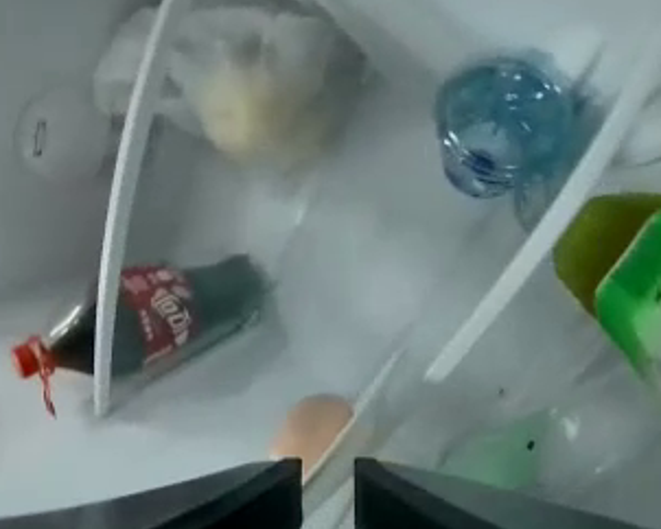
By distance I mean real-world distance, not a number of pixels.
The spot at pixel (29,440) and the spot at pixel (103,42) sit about 390 mm from each other.
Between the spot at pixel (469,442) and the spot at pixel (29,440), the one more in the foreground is the spot at pixel (29,440).
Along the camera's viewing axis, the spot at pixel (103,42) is 267 mm out.
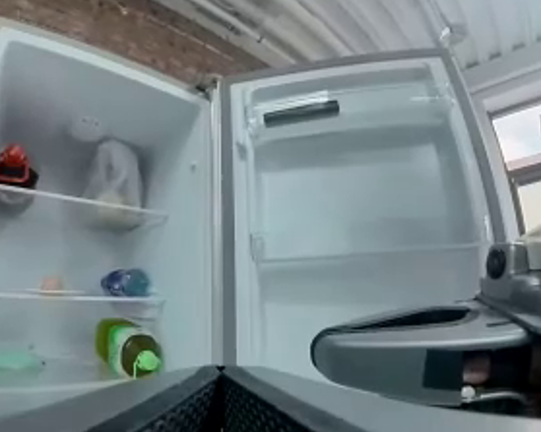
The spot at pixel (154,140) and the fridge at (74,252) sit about 395 mm from each other.
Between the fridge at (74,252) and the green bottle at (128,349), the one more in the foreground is the green bottle.
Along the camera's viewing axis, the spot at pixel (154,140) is 702 mm out.
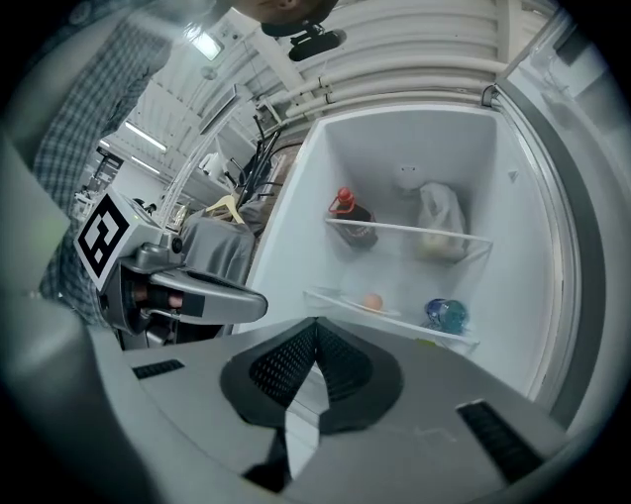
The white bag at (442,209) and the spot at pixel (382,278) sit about 320 mm from each other.
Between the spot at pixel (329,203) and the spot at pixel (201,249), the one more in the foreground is the spot at pixel (329,203).
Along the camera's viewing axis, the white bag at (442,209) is 335 mm out.
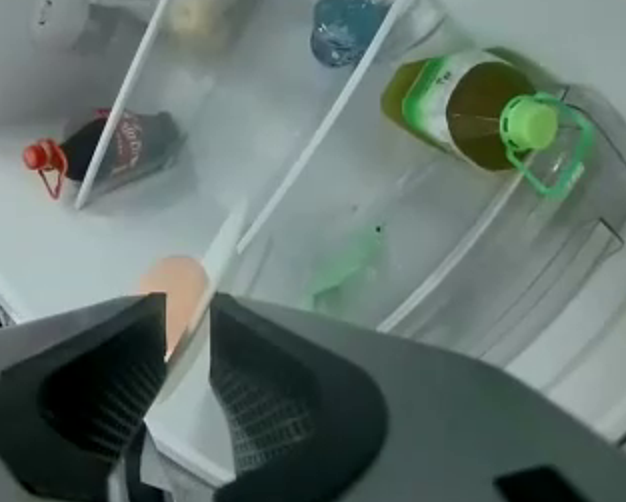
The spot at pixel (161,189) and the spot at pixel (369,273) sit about 367 mm from each other.
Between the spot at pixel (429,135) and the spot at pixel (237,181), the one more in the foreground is the spot at pixel (429,135).
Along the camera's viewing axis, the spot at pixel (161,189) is 470 mm out.
